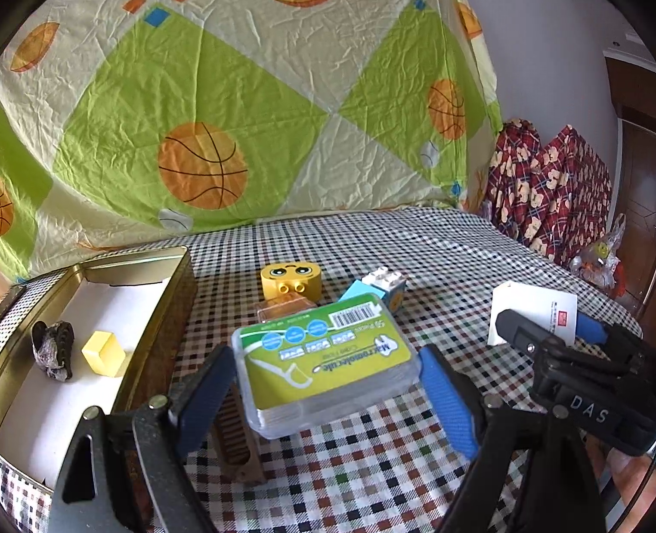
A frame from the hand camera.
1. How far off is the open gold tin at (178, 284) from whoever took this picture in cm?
About 22.8 centimeters from the camera.
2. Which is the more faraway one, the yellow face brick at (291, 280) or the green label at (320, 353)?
Farther: the yellow face brick
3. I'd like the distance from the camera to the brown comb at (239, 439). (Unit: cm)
12.3 centimeters from the camera.
